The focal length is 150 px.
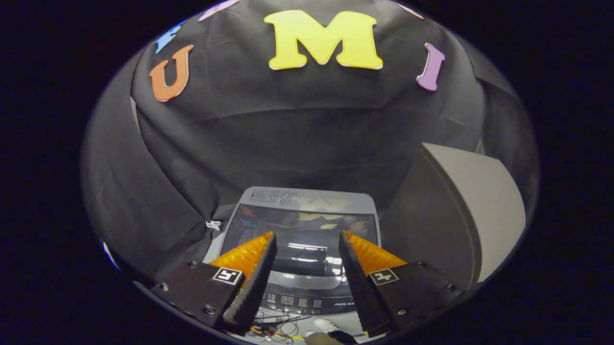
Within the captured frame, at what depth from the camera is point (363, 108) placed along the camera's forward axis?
48.7 cm

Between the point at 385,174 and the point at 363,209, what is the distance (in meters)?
0.469

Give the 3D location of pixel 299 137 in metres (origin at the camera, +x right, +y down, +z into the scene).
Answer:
(-0.046, -0.162, 0.579)

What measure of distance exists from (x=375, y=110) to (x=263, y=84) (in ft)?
1.352

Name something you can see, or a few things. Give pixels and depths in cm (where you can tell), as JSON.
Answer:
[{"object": "washing machine", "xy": [302, 211], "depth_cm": 34.4}, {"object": "grey box", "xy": [472, 211]}]

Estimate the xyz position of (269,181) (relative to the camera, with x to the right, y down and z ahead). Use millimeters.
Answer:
(-212, 43, 762)

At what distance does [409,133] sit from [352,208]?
0.489m

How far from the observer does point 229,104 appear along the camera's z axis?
1.485 feet

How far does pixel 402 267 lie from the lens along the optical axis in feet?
0.225

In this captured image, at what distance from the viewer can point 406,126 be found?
528mm

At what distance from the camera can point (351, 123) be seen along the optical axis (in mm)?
535

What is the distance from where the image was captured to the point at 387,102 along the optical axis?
462 mm

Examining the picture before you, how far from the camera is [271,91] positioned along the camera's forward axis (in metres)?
0.435

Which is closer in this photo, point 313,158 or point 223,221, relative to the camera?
point 313,158

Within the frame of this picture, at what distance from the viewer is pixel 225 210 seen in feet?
3.171

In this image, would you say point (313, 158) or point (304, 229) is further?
point (313, 158)

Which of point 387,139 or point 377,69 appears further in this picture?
point 387,139

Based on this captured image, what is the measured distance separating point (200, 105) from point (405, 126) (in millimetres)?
838
